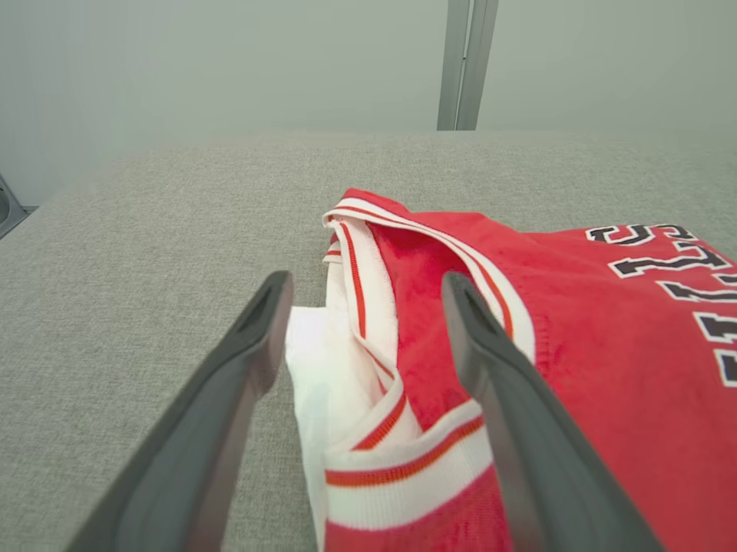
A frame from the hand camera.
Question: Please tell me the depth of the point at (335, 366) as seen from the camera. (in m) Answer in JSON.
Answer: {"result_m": 0.141}

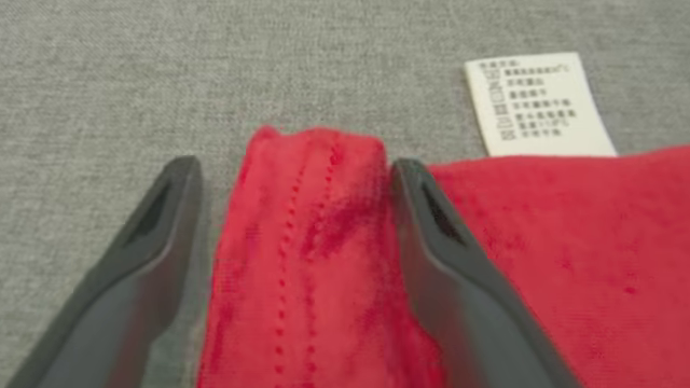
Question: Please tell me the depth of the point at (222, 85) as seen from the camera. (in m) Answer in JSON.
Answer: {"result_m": 0.121}

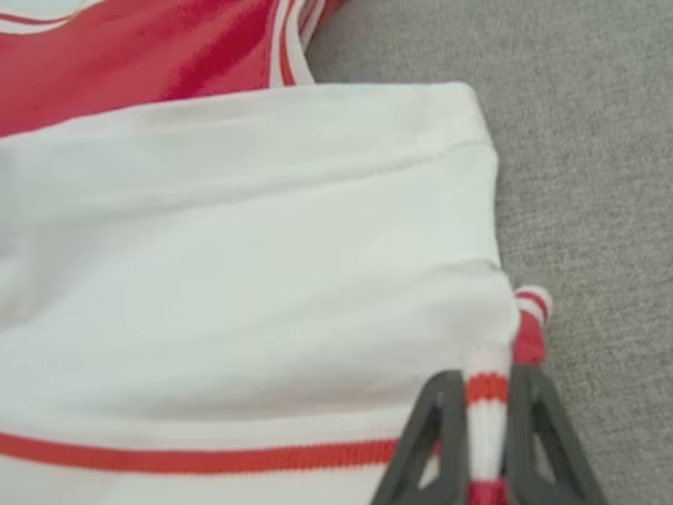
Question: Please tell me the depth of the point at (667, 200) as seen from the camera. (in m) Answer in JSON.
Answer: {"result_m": 0.154}

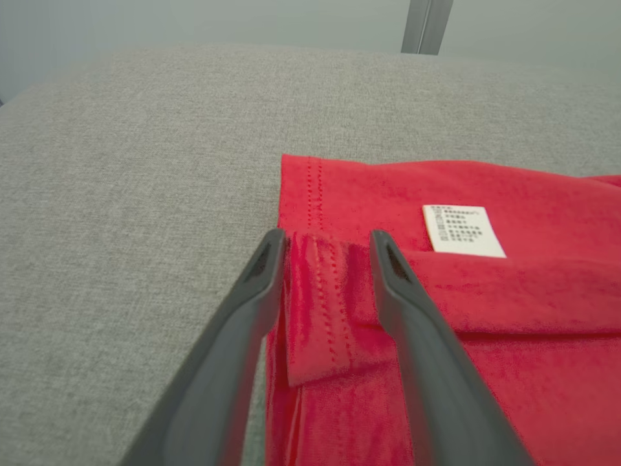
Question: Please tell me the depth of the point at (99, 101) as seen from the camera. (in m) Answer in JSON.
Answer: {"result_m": 0.239}

